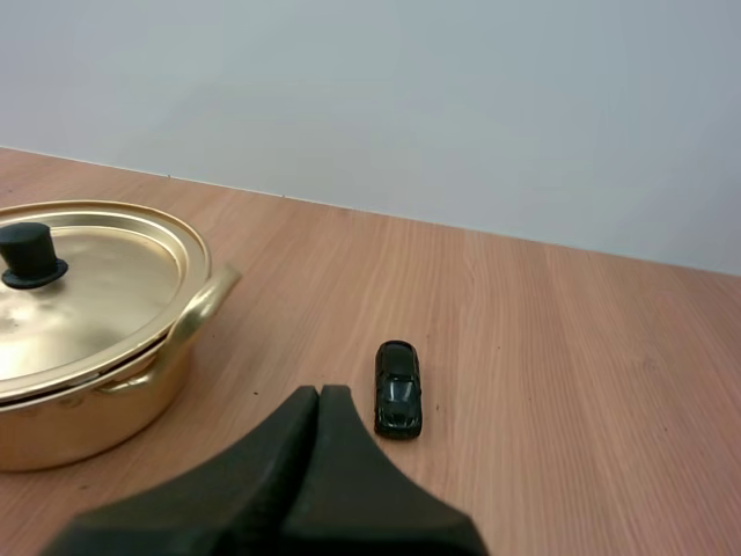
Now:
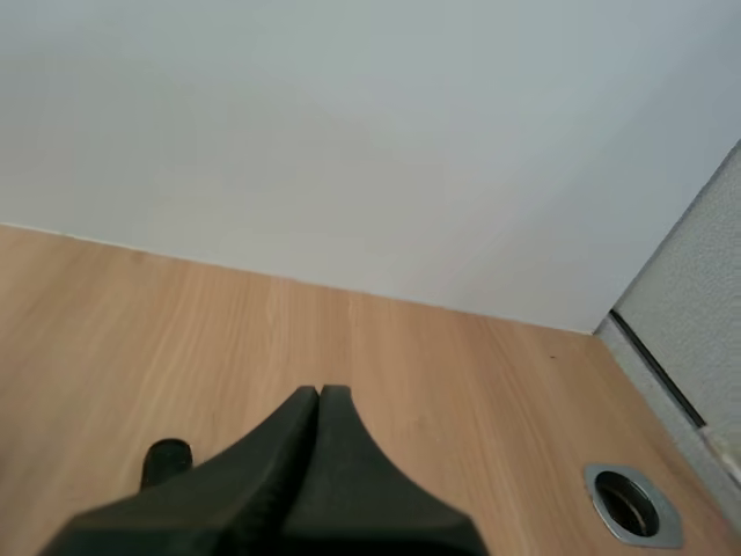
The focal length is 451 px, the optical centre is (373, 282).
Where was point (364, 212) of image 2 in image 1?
[564, 152]
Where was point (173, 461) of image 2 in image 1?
[400, 360]
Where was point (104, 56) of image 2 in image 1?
[329, 22]
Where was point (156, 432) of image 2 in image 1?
[380, 341]
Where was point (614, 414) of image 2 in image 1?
out of view
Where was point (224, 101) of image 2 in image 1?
[428, 48]
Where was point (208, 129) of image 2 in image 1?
[413, 79]
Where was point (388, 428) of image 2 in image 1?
[609, 364]
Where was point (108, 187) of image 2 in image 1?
[322, 147]
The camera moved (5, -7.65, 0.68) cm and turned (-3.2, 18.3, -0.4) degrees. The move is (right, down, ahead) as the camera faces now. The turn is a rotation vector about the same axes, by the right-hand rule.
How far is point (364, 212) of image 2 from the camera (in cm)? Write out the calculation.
Match in image 1: (564, 152)
Lens distortion: small
With the camera's turn undone = (564, 152) rotated by (3.2, -18.3, 0.4) degrees = (412, 136)
Parallax in y = 136 − 212 = -76 px
Pixels from centre = 136 − 282 = -146 px
Depth = (focal length × move down − pixels from centre × move ahead) / parallax = (451 × (-7.65) − (-146) × 0.68) / (-76) = (-3450.15 − (-99.28)) / (-76) = -3350.87 / (-76) = 44.1 cm
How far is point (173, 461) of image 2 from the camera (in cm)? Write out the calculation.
Match in image 1: (400, 360)
Lens distortion: small
With the camera's turn undone = (400, 360) rotated by (3.2, -18.3, 0.4) degrees = (253, 336)
Parallax in y = 336 − 461 = -125 px
Pixels from centre = 336 − 282 = 54 px
Depth = (focal length × move down − pixels from centre × move ahead) / parallax = (451 × (-7.65) − 54 × 0.68) / (-125) = (-3450.15 − 36.72) / (-125) = -3486.87 / (-125) = 27.9 cm
